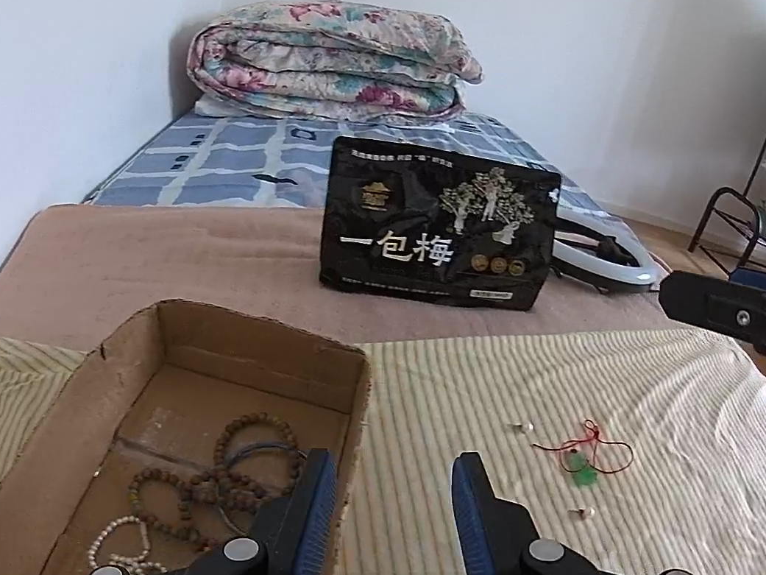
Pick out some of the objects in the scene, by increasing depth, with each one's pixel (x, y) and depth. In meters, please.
1. black snack bag: [408, 221], 0.427 m
2. folded floral quilt: [328, 60], 0.941 m

